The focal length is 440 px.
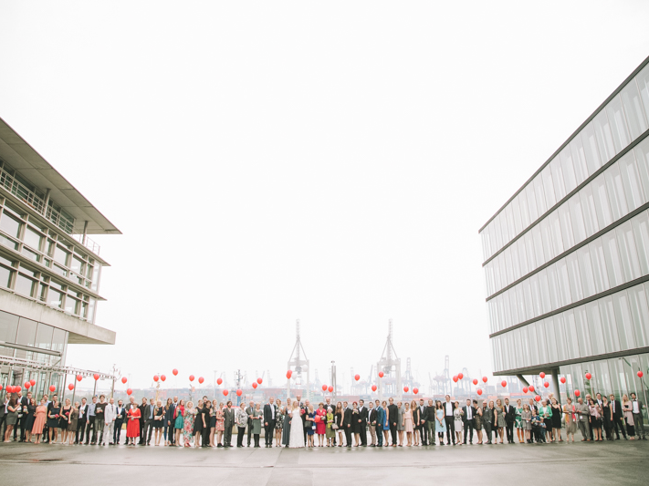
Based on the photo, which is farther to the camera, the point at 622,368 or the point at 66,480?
the point at 622,368

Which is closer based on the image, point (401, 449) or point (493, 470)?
point (493, 470)

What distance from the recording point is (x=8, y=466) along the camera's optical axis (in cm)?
1037

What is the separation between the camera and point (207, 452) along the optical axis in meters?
14.0

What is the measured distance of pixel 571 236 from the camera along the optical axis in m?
28.7

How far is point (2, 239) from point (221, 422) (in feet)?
49.9

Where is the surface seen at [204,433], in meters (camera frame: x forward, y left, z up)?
(15.78, 4.33, -6.89)

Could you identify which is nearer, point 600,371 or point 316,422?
point 316,422

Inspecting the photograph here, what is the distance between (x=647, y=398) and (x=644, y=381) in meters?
1.01

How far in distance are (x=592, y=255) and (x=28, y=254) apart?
32308 mm

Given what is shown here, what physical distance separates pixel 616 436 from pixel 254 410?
13957mm

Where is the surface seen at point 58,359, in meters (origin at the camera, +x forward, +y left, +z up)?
(26.03, 15.94, -7.01)

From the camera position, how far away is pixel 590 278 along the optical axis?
2675cm

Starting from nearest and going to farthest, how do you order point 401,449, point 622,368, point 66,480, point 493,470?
point 66,480
point 493,470
point 401,449
point 622,368

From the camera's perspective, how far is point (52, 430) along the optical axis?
1620 cm

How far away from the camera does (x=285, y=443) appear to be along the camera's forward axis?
1602 cm

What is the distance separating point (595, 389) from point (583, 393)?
1.16m

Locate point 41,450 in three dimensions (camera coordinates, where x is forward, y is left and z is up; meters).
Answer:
(13.58, 8.87, -6.52)

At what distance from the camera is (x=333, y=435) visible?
16369mm

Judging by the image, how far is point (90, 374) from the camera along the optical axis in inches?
882

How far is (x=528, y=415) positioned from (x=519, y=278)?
68.6 feet

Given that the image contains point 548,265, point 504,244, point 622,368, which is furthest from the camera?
point 504,244

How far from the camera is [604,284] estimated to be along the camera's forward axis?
2539 cm
